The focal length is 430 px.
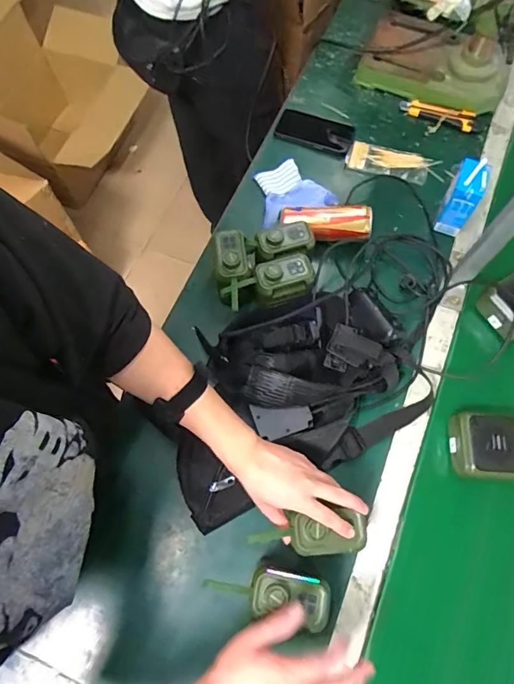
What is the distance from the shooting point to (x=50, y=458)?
13.72 inches

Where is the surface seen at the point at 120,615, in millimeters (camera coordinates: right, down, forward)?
(-178, 356, 556)

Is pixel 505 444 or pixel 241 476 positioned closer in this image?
pixel 241 476

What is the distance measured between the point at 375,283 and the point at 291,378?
26.3 cm

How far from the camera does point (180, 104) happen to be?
100.1 cm

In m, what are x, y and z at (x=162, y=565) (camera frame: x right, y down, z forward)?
(-0.127, 0.300, 0.572)

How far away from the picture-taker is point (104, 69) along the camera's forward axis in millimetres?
1701

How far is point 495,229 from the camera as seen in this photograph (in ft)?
1.87

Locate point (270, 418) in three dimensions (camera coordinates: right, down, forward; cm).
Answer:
(1.9, 10.6, 58.8)

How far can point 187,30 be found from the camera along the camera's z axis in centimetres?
80.1

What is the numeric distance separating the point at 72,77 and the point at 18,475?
196.1 cm

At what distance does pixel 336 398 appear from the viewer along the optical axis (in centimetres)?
60.0

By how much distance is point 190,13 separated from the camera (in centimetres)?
77.1

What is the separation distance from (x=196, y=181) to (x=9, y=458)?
3.992 feet

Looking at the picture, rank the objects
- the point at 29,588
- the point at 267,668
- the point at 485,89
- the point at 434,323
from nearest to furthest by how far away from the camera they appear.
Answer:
the point at 29,588, the point at 267,668, the point at 434,323, the point at 485,89

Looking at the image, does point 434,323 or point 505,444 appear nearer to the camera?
point 505,444

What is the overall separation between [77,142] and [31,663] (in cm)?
188.4

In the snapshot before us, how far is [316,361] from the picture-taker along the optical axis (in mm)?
625

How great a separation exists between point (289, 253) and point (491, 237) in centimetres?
27.7

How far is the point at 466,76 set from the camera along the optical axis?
0.82m

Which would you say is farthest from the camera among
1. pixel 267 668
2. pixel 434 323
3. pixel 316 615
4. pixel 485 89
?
pixel 485 89

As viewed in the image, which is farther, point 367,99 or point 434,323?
point 367,99

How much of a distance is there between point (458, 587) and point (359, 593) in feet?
1.35
